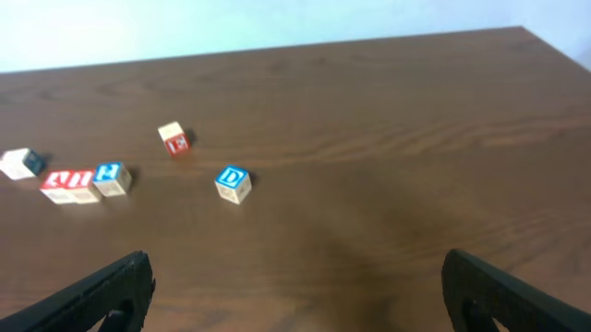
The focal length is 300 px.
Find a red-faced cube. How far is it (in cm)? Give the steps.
Position in the image: (171, 132)
Endpoints: (168, 124), (181, 152)
Size in pixels = sqrt((181 - 168)**2 + (152 - 124)**2) = 31 px
Real size ~ 4.2 cm
Depth = focal length * real size / size in pixels = 300 * 4.2 / 31 = 40.6 cm
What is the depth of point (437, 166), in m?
0.384
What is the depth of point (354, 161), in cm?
39.7
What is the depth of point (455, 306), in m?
0.085
